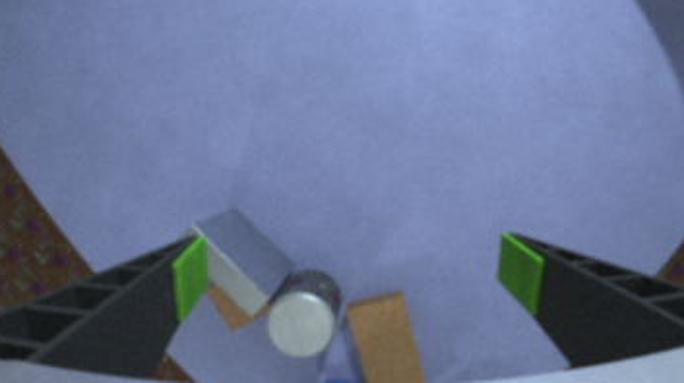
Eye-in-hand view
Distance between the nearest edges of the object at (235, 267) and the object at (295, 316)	0.7 centimetres
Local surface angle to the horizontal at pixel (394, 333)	0°
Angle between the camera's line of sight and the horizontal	85°
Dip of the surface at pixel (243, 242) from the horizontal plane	90°
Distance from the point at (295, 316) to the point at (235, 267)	8.7 centimetres
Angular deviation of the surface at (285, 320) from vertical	90°
